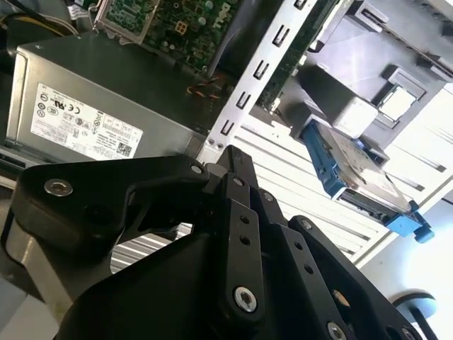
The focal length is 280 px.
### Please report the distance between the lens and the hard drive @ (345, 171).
Roughly 26.0 cm.

